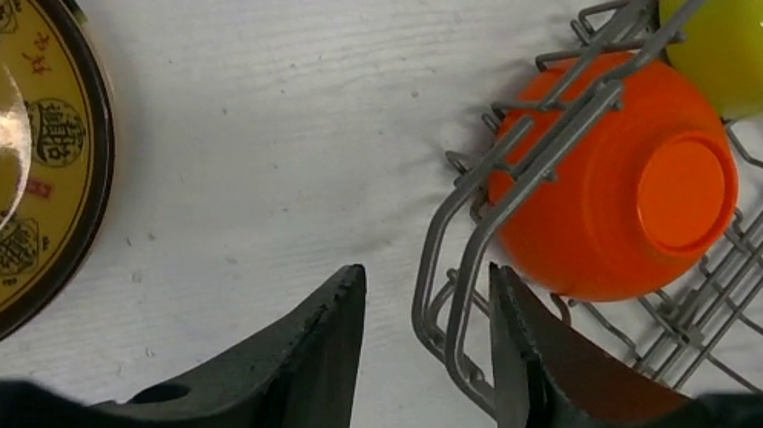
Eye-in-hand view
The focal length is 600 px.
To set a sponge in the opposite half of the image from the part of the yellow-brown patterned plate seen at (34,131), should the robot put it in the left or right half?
right

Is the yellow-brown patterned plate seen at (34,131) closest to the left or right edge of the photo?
left

